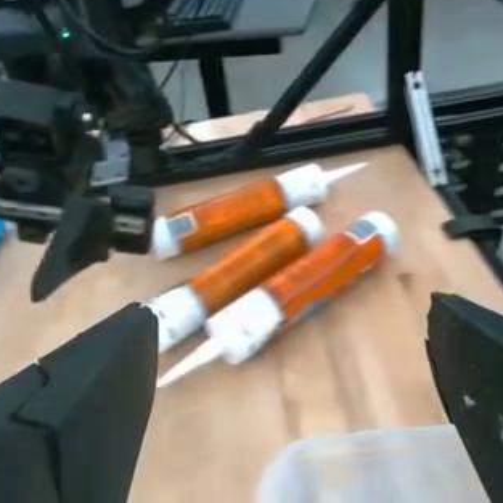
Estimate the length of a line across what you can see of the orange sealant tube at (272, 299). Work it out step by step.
Real size ≈ 4.4 cm
Edges: (262, 284), (289, 324)
Size in pixels = √((289 − 262)² + (324 − 284)²) = 48 px
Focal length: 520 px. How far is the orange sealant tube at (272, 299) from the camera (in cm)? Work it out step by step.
Distance = focal length × real size / size in pixels = 520 × 4.4 / 48 = 47.7 cm
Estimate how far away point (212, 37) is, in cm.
102.7
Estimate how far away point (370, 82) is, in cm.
266.8
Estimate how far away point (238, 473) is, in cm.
40.3
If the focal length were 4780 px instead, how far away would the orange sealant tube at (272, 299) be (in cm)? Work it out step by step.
Distance = focal length × real size / size in pixels = 4780 × 4.4 / 48 = 438.2 cm
